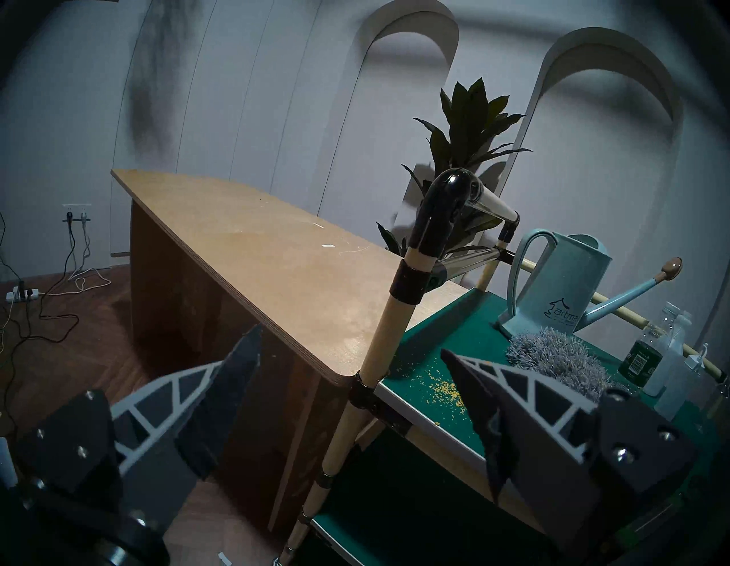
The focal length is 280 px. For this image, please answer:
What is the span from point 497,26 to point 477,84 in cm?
65.4

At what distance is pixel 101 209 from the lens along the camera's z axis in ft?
4.578

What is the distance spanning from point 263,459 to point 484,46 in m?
2.220

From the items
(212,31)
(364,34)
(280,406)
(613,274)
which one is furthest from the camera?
(364,34)

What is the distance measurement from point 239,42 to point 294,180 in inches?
40.93

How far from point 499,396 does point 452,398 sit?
236 millimetres

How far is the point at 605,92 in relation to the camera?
3.766 feet

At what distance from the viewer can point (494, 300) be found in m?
0.692

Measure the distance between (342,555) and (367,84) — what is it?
248.1 centimetres

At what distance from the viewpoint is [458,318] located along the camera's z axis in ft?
1.664

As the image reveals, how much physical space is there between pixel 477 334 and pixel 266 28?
234.1 centimetres

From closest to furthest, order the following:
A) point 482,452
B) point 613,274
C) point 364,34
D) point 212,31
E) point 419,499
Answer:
point 482,452 → point 419,499 → point 613,274 → point 212,31 → point 364,34

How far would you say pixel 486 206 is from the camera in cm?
33.4

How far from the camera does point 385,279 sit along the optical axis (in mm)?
653

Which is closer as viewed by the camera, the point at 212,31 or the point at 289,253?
the point at 289,253

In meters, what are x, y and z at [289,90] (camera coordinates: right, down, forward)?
(-0.550, -1.506, 2.039)

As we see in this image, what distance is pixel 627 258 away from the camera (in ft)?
3.988

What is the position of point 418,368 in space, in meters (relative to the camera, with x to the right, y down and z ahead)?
(0.069, 0.103, 0.320)

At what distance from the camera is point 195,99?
1.544 metres

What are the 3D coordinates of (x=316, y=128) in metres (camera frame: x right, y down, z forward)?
(-0.325, -1.157, 2.019)

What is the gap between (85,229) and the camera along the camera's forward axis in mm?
1360

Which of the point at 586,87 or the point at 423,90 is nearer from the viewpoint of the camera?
the point at 586,87

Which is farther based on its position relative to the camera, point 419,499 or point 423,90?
point 423,90
